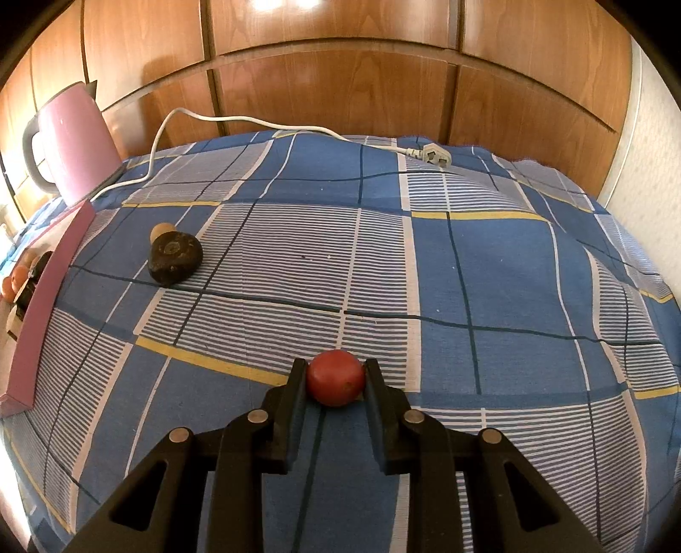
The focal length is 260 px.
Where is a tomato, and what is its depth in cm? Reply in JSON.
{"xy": [334, 377], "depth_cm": 10.5}
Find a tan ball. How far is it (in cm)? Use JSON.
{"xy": [164, 227], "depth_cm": 17.2}
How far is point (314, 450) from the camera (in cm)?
9.8
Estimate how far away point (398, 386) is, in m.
0.12
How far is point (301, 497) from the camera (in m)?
0.08
